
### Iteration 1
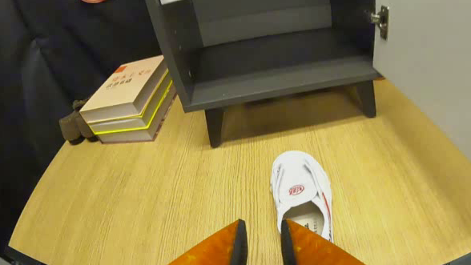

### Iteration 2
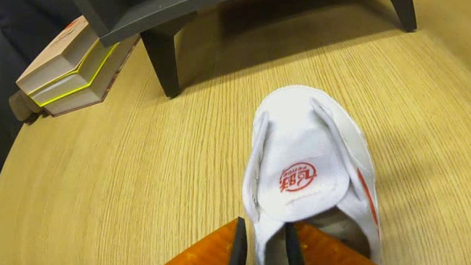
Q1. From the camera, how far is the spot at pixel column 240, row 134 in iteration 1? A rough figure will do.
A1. 54 centimetres, roughly.

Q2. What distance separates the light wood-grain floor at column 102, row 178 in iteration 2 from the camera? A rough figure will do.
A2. About 29 centimetres from the camera.

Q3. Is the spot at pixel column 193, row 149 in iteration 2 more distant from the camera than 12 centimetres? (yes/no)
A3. yes

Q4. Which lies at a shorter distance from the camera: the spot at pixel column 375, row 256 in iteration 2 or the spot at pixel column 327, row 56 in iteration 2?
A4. Going with the spot at pixel column 375, row 256 in iteration 2.

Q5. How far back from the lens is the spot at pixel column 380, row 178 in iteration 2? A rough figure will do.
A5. Roughly 18 centimetres from the viewpoint.

